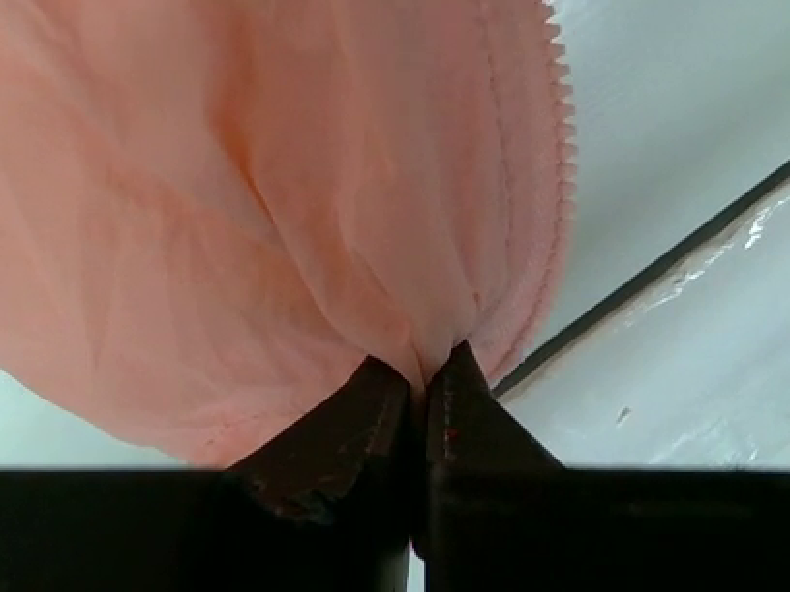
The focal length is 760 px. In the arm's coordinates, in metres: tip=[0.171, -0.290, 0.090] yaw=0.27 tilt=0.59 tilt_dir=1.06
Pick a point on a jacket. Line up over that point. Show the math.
Jacket: pixel (167, 120)
Going straight down, the gripper lands at: (319, 205)
Offset right in the picture ≈ -0.038 m
Offset up in the picture ≈ 0.035 m
Picture right, in the arm's axes = (cos(yaw), sin(yaw)) = (cos(0.27), sin(0.27)) = (0.964, 0.267)
Picture up, in the arm's axes = (-sin(yaw), cos(yaw)) = (-0.267, 0.964)
Move = offset right * picture right + offset up * picture up = -0.038 * (0.964, 0.267) + 0.035 * (-0.267, 0.964) = (-0.046, 0.024) m
Goal = tip + move = (0.171, -0.290) + (-0.046, 0.024) = (0.125, -0.266) m
Length of the move = sqrt((-0.046)^2 + 0.024^2) = 0.052 m
Lined up already (within 0.02 m)? 0.052 >= 0.02, so no
